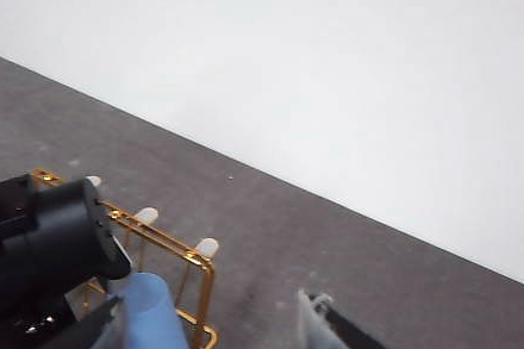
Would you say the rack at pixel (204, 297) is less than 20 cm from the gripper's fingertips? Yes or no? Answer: No.
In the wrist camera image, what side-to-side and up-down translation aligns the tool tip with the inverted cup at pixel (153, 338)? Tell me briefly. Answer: Slide 6.3 cm to the left and 21.6 cm down.
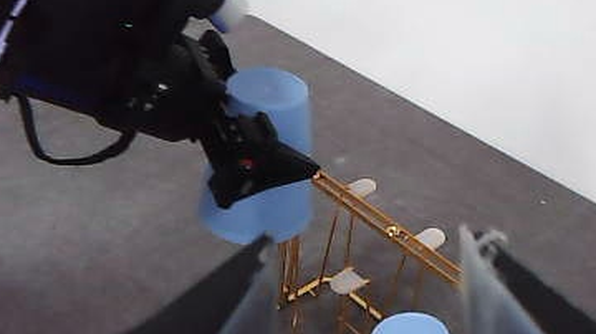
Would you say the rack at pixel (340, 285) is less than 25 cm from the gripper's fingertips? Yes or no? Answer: No.
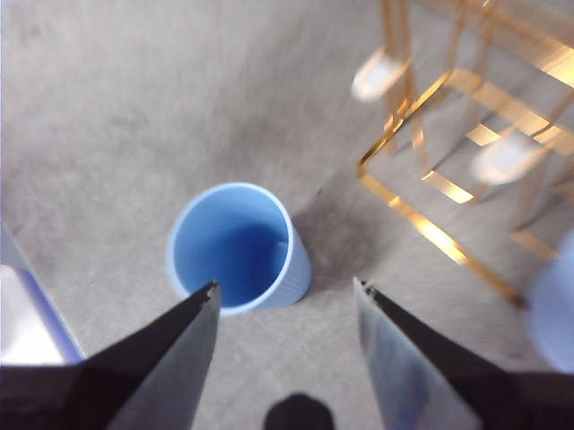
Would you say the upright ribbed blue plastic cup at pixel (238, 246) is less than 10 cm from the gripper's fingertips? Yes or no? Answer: No.
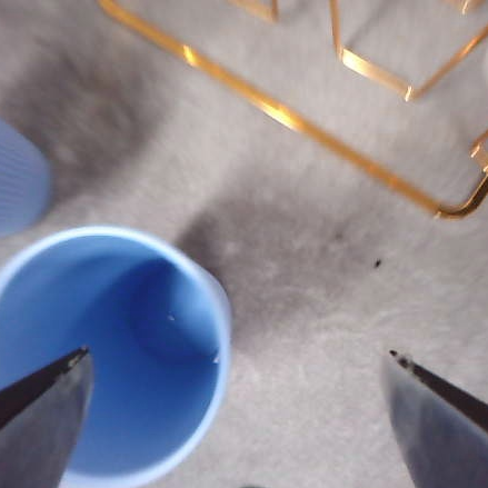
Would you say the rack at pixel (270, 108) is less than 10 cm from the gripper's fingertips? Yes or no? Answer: No.
